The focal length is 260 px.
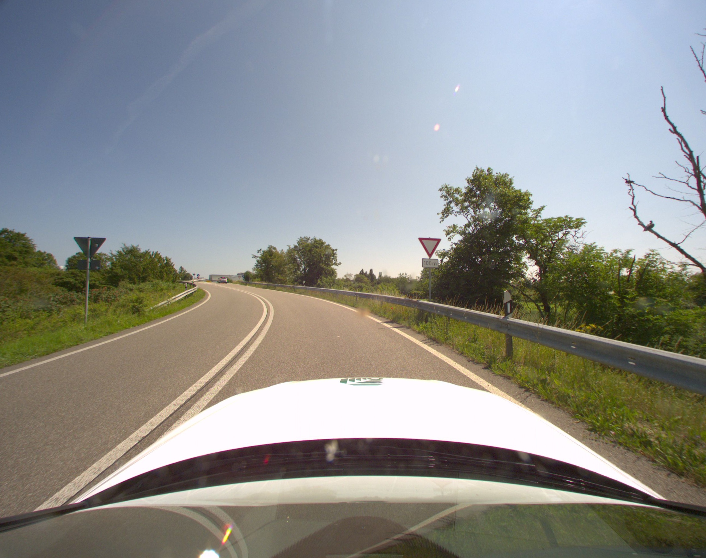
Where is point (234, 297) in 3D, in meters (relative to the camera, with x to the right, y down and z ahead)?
(-10.50, 1.68, 22.40)

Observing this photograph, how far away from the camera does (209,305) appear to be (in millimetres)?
16052

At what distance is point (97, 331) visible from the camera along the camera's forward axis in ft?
26.0

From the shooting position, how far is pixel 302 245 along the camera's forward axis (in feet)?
147

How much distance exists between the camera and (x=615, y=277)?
722 centimetres

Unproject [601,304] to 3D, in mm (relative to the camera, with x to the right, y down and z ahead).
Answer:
(5986, 655, 6501)

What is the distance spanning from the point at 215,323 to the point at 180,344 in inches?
127

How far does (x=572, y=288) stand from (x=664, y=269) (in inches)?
69.5

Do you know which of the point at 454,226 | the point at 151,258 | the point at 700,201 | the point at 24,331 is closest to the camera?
the point at 700,201

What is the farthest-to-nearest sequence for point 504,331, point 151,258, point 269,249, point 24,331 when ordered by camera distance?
point 269,249 > point 151,258 > point 24,331 > point 504,331

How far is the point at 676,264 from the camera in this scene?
5.97 metres

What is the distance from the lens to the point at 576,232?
875cm

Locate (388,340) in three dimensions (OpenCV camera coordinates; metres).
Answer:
(0.74, 1.54, 6.54)

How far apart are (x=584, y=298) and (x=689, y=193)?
2.90m

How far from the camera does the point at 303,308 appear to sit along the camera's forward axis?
14.1m

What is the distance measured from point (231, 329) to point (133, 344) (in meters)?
2.43

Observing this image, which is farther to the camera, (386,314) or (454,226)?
(454,226)

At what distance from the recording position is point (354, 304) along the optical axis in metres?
14.8

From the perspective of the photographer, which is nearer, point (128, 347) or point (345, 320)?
point (128, 347)

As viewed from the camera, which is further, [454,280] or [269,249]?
[269,249]

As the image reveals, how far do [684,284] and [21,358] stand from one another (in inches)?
572

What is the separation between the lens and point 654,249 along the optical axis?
6.29 meters

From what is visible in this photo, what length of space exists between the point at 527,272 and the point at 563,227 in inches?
119
